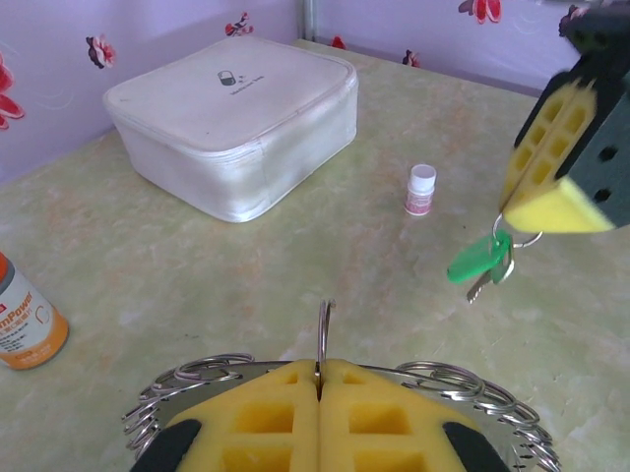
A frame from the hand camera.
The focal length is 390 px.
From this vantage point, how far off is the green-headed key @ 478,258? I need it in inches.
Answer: 7.9
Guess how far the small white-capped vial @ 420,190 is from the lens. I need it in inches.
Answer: 15.8
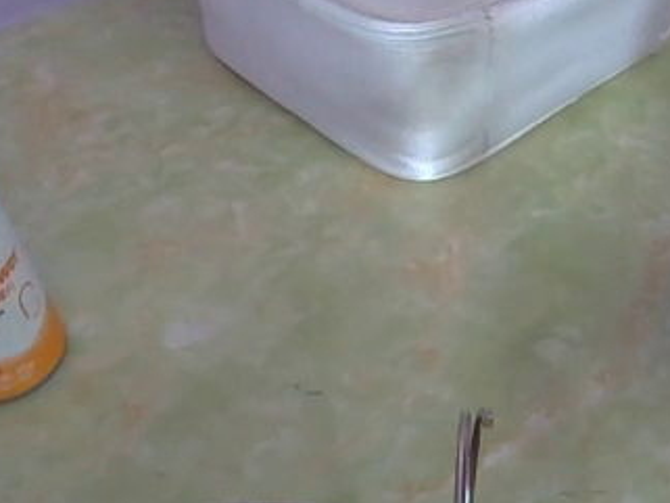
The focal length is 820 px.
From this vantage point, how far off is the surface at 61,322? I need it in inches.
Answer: 14.7
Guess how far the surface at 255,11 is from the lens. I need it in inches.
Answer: 17.8
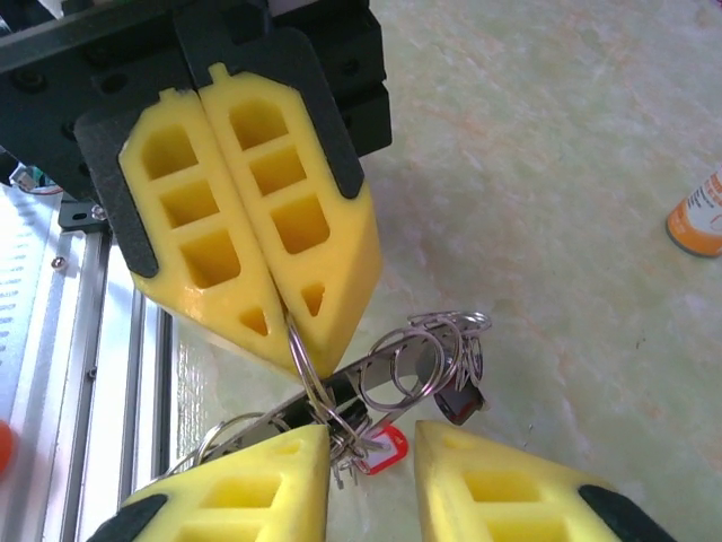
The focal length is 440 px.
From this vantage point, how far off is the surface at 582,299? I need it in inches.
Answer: 13.5
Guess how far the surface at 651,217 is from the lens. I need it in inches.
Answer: 15.3
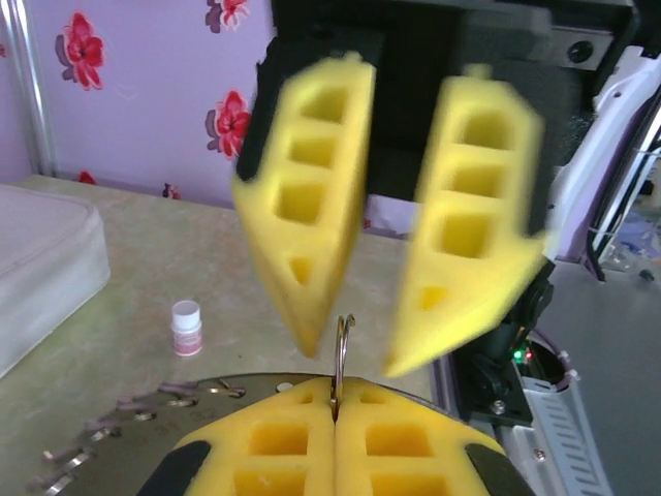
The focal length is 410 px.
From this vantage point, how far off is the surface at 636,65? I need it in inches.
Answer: 13.9
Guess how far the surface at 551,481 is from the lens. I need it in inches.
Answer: 13.3
